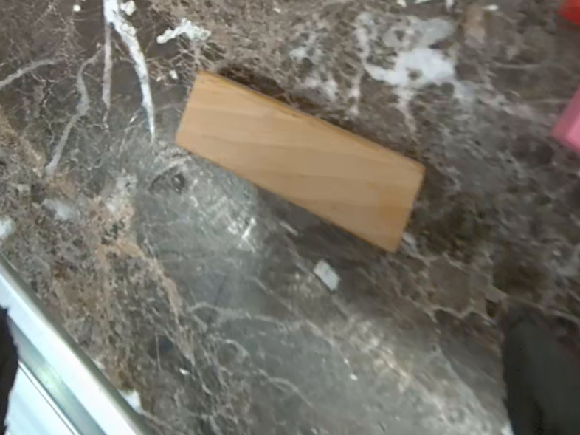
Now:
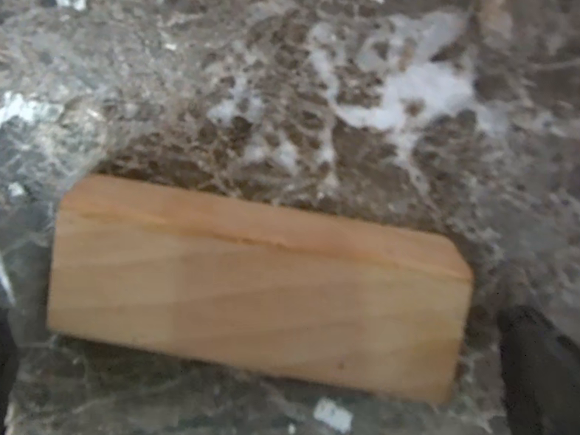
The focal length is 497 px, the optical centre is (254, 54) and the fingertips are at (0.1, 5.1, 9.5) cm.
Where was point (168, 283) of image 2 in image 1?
[246, 129]
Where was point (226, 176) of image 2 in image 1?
[292, 93]
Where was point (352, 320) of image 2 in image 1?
[346, 179]
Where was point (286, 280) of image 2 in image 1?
[313, 144]
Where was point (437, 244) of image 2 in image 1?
[412, 161]
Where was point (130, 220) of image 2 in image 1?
[234, 90]
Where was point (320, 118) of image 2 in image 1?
[355, 69]
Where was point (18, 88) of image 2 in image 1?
[189, 17]
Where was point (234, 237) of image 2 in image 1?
[287, 112]
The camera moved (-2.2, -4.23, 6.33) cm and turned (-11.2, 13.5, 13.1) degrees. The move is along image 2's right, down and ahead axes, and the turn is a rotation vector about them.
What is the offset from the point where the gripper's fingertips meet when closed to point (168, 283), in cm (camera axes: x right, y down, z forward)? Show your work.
In image 1: (246, 129)
Lens distortion: small
Corrected for the turn = (246, 129) rotated by (11.2, -13.5, -13.1) degrees = (134, 46)
Parallax in y = 46 - 283 = -237 px
Pixels from centre = 46 - 54 = -8 px
Depth = (focal length · move down - pixels from centre · move ahead) / parallax = (497 · (-4.23) - (-8) · 6.33) / (-237) = (-2102.31 - (-50.64)) / (-237) = -2051.67 / (-237) = 8.7 cm
Right of the camera ≈ -1.5 cm
Down from the camera ≈ 3.7 cm
Offset = (right, down, depth) - fingertips = (-1.5, 3.7, 8.7) - (0.1, 5.1, 9.5) = (-1.6, -1.4, -0.8) cm
Would closing now pinch that exact spot? maybe
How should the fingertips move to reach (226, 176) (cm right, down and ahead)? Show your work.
In image 1: (292, 93)
Lens distortion: small
Corrected for the turn = (292, 93) rotated by (11.2, -13.5, -13.1) degrees = (171, 0)
Parallax in y = 0 - 176 = -176 px
Pixels from centre = 0 - 54 = -54 px
Depth = (focal length · move down - pixels from centre · move ahead) / parallax = (497 · (-4.23) - (-54) · 6.33) / (-176) = (-2102.31 - (-341.82)) / (-176) = -1760.49 / (-176) = 10.0 cm
Right of the camera ≈ -0.6 cm
Down from the camera ≈ 2.3 cm
Offset = (right, down, depth) - fingertips = (-0.6, 2.3, 10.0) - (0.1, 5.1, 9.5) = (-0.7, -2.8, 0.5) cm
Would closing now pinch that exact spot? no
